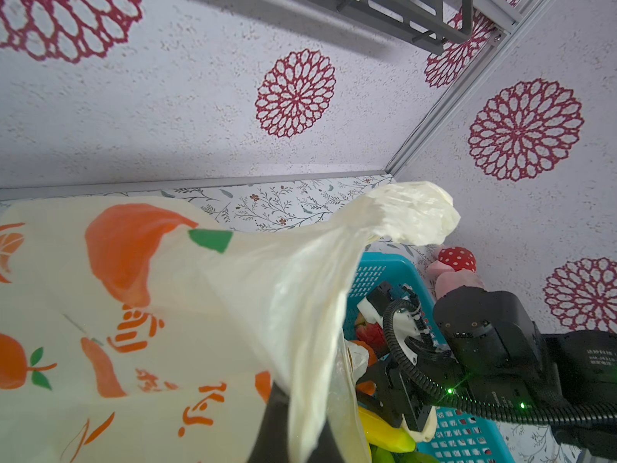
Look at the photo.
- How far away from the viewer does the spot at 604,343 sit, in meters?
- Roughly 0.214 meters.
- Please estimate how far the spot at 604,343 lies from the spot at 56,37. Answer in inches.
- Estimated: 23.5 inches.
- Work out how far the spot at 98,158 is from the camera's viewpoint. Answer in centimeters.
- The spot at 98,158 sits about 40.3 centimeters away.
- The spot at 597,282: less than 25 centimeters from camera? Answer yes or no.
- No
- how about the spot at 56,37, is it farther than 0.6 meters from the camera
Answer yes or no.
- No
